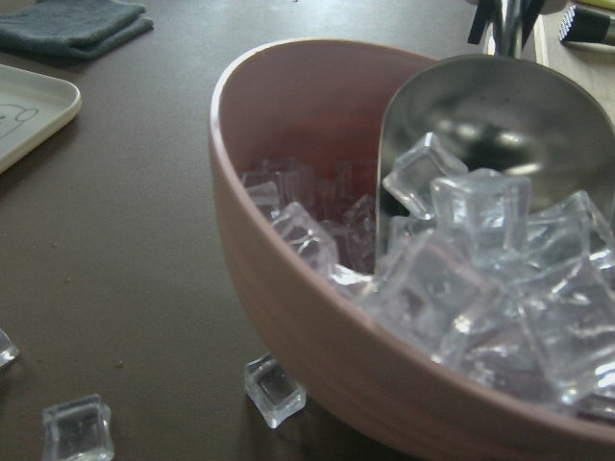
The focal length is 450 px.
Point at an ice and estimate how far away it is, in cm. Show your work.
Location: (279, 398)
Edges: (254, 361), (291, 415)
Apparent size = sqrt((291 - 254)^2 + (415 - 361)^2) = 65 px
Actual size ≈ 2.9 cm
Depth = focal length * actual size / apparent size = 450 * 2.9 / 65 = 20.1 cm
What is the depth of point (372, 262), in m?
0.198
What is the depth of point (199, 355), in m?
0.219
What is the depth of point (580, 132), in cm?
19.9
